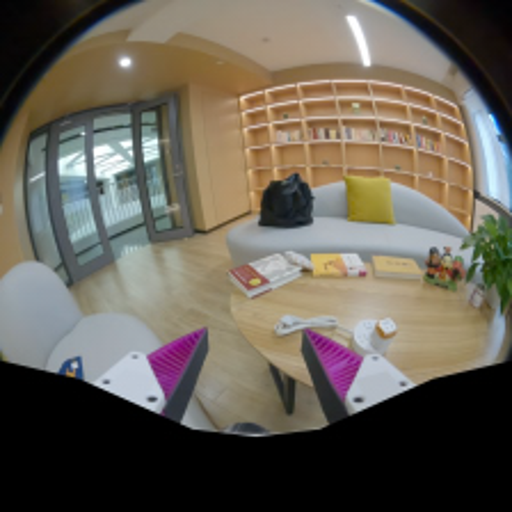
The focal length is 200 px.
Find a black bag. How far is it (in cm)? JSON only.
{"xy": [286, 202], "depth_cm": 123.6}
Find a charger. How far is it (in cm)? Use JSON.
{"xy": [380, 330], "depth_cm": 31.4}
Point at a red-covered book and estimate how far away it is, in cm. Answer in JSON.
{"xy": [248, 280], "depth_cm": 62.7}
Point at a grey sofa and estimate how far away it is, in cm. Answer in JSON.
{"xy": [344, 232], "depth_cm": 117.6}
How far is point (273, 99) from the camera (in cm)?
249.2
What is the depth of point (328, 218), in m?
1.46
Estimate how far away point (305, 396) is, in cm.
65.8
